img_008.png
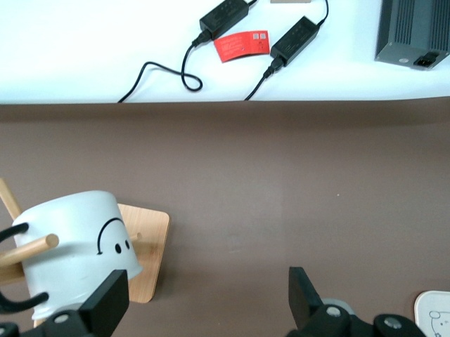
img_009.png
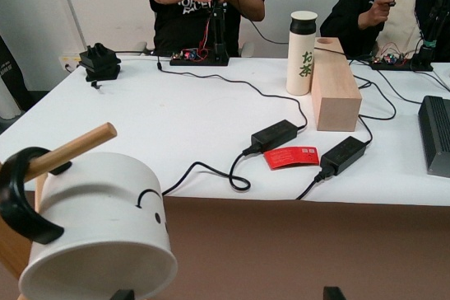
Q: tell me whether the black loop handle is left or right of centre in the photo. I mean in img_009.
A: left
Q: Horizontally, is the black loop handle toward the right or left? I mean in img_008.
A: left
